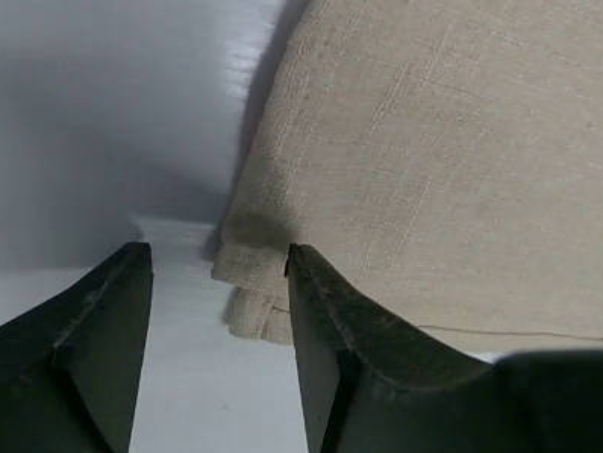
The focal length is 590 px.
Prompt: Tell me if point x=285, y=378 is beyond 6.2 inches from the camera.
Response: Yep

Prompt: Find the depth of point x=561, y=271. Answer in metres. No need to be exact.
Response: 0.22 metres

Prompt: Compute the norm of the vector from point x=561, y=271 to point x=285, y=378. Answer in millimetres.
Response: 103 millimetres

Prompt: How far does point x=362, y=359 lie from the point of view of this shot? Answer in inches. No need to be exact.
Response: 3 inches

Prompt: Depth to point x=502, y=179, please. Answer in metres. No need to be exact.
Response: 0.18 metres

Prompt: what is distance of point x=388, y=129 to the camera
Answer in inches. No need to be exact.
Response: 6 inches

